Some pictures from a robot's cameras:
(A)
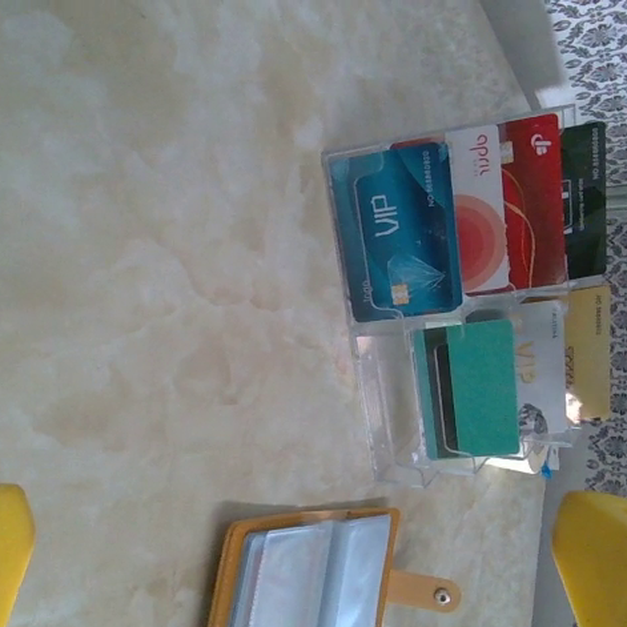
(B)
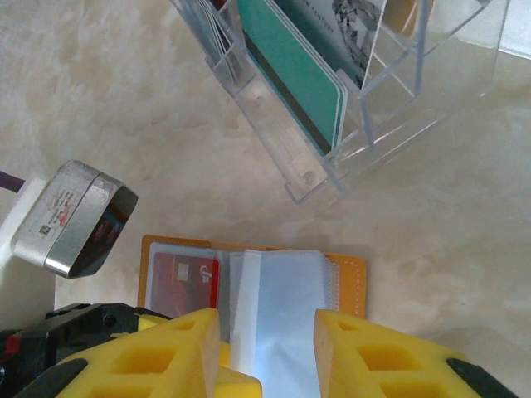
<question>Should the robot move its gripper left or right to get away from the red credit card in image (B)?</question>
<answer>right</answer>
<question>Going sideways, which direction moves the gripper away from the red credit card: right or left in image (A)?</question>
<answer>left</answer>
